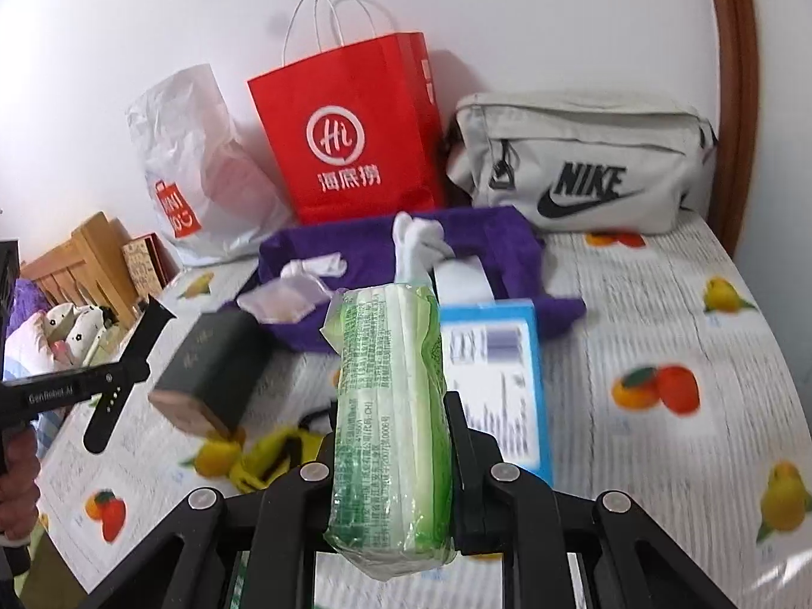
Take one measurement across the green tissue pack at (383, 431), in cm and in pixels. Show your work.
True size ≈ 2.7 cm
Edges: (335, 432), (447, 430)
Size in pixels = √((447 - 335)² + (432 - 430)²) = 112 px
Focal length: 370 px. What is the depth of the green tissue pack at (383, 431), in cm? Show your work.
Distance = focal length × true size / size in pixels = 370 × 2.7 / 112 = 8.9 cm
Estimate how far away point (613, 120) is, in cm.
35.4
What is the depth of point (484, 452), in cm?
8.5
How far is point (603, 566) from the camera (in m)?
0.049
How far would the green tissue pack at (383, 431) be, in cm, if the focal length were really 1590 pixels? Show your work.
Distance = focal length × true size / size in pixels = 1590 × 2.7 / 112 = 38.3 cm
